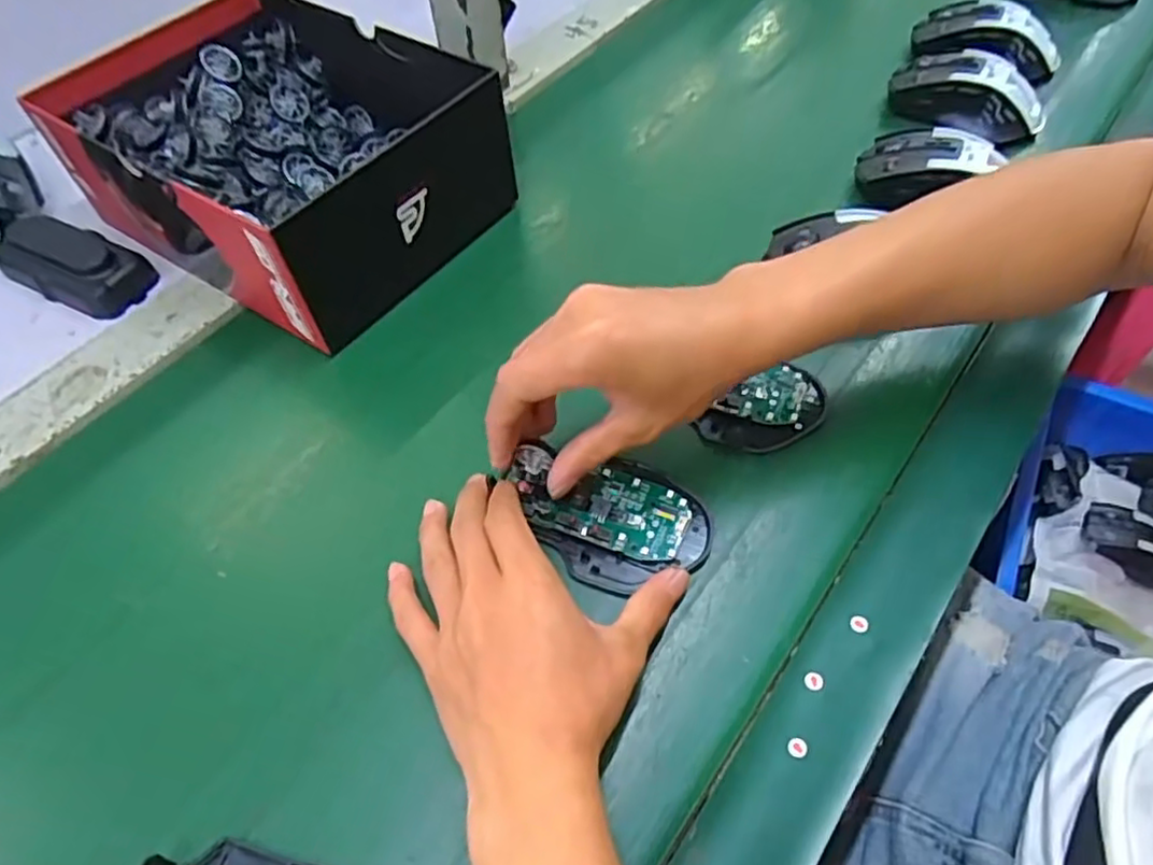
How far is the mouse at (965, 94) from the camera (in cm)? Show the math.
Edges: (891, 76), (1044, 122)
True size ≈ 12.3 cm
Size in the image = sqrt((1044 - 891)^2 + (122 - 76)^2) = 160 px
Focal length ≈ 730 px
Distance = focal length * true size / size in the image = 730 * 12.3 / 160 = 56.1 cm
